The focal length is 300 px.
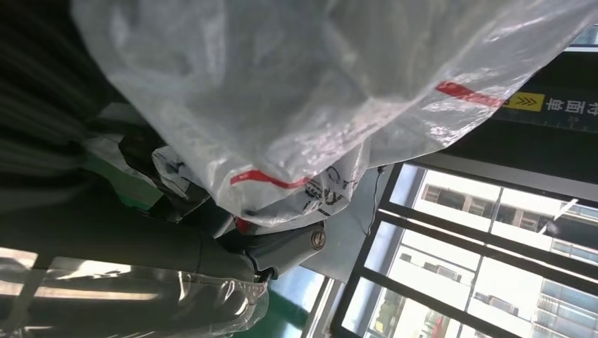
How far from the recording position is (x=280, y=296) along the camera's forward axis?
1.777 feet

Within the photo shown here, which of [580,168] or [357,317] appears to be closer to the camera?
[580,168]

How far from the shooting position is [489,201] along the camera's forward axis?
250.3 centimetres

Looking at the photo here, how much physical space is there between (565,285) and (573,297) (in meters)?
0.084

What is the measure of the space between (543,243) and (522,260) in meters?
0.261

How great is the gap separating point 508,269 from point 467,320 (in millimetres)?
525

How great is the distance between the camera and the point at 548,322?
2.105 m

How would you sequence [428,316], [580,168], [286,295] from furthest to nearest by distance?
1. [428,316]
2. [286,295]
3. [580,168]

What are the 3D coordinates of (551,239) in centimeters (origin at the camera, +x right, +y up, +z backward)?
(195.1, -51.6, -231.5)

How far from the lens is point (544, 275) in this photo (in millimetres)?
2191

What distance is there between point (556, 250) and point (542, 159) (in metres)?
2.695

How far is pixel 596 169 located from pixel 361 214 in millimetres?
424

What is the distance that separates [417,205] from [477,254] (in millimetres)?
587

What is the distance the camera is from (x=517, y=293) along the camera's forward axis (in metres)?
2.222

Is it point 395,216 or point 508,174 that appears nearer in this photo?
point 508,174

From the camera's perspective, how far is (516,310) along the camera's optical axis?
7.174 ft

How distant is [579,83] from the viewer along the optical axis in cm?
29.7

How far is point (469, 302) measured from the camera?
2291mm

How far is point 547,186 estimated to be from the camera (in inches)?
11.36

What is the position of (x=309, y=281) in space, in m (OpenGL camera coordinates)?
(0.023, -0.223, -0.624)

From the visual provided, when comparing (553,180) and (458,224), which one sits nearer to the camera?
(553,180)

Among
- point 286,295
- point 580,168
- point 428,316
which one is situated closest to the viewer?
point 580,168

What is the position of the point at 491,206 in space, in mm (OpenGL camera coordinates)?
(1598, -278, -2482)
